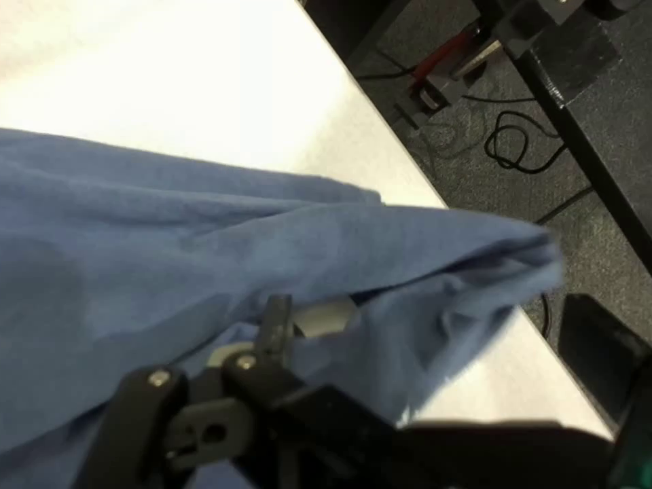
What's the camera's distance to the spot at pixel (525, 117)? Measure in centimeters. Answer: Close to 118.1 cm.
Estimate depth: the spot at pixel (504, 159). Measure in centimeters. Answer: Estimated at 116.2 cm.
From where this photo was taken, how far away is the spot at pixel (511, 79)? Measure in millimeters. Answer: About 1170 mm from the camera.
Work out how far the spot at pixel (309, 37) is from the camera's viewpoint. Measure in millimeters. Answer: 276 mm.
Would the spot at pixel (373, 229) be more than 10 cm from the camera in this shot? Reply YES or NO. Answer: YES
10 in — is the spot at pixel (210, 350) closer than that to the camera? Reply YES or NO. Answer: YES
